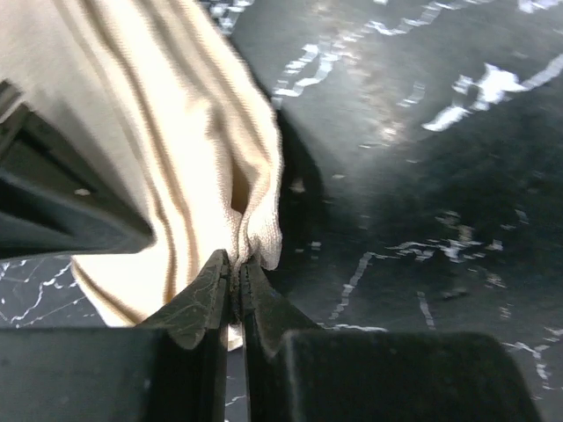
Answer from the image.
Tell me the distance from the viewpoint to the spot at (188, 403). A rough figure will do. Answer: Close to 5 cm.
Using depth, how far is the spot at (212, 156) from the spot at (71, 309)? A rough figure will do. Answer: Close to 19 cm.
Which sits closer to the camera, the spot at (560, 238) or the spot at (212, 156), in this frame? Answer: Should be the spot at (560, 238).
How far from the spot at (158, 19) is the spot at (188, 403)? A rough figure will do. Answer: Roughly 15 cm.
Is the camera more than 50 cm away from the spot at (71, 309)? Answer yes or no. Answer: No
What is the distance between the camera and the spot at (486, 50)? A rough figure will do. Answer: 12 cm from the camera.
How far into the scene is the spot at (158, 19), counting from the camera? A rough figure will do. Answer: 15 cm.
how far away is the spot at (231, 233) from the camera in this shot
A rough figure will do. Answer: 14 cm.
